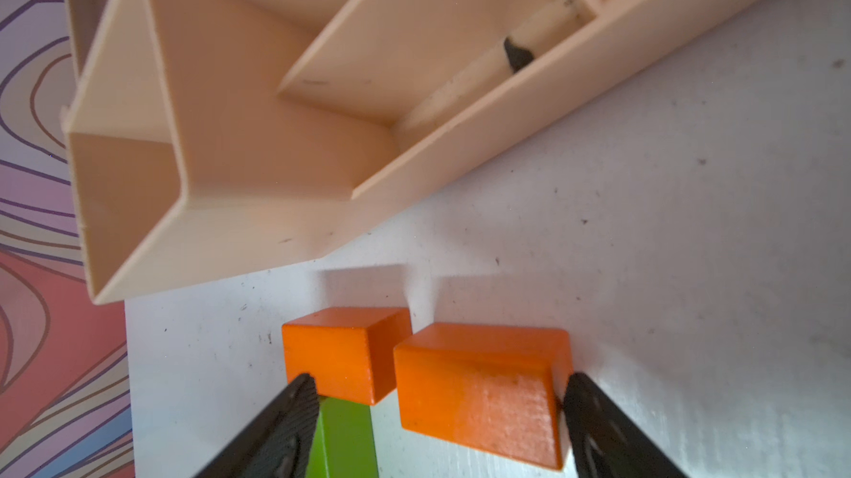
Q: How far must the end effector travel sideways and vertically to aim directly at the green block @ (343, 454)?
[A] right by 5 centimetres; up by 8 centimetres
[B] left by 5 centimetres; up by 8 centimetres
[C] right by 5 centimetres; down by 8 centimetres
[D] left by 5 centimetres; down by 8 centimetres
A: D
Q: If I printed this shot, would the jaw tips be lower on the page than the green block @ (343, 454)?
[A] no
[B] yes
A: A
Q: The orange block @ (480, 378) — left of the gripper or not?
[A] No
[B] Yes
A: A
